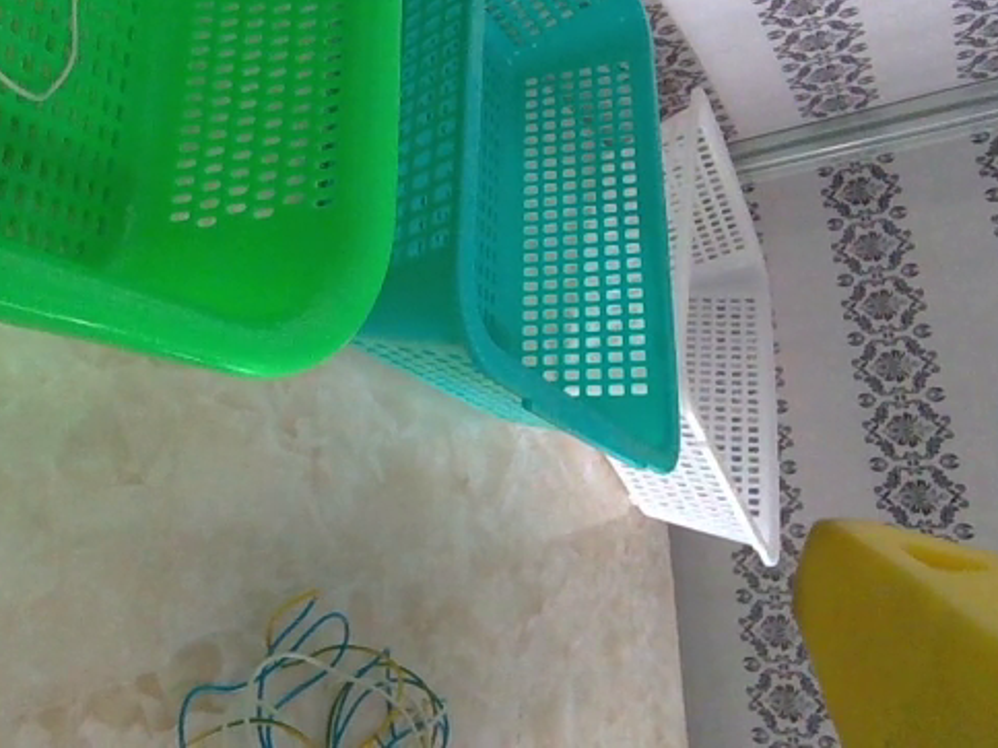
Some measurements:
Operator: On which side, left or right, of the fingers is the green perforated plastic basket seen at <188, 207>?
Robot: left
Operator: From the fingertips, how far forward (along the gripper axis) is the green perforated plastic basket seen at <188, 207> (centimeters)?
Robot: 20.8 cm
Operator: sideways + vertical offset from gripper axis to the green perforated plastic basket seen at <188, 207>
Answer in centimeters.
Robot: left 7.5 cm, down 4.2 cm
